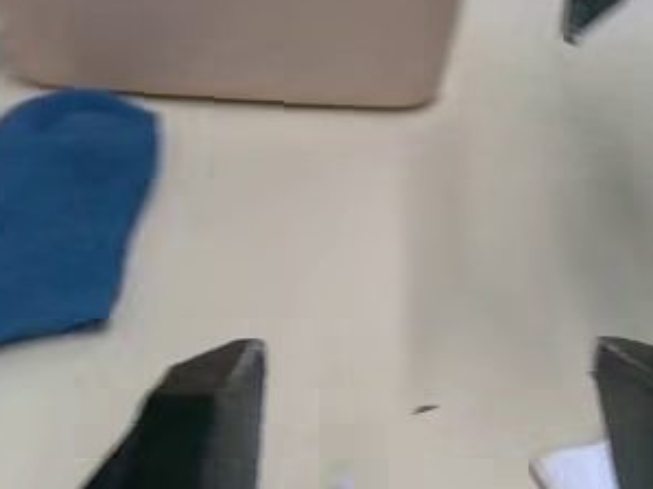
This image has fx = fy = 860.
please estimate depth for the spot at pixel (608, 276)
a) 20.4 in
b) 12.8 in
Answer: b
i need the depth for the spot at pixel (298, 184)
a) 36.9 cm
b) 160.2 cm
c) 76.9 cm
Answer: a
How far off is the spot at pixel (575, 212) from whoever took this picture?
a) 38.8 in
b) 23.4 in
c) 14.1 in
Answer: c
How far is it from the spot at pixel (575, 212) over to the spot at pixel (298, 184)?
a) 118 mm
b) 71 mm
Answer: a
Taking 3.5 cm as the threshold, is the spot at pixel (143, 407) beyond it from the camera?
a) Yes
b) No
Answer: a
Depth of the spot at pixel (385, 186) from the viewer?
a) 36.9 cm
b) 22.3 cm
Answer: a
